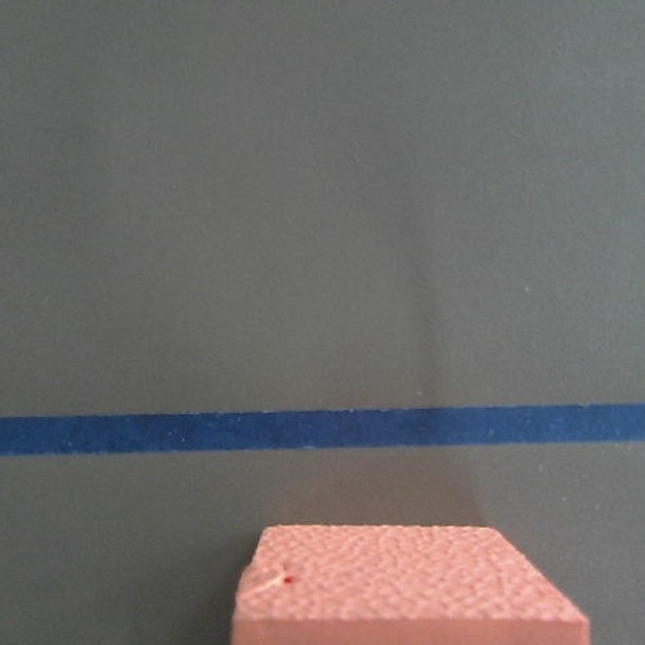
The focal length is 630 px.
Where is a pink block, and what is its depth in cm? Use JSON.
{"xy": [320, 586], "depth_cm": 11.9}
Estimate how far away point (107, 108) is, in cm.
16.5
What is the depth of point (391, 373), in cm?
16.2
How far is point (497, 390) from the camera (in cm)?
16.2
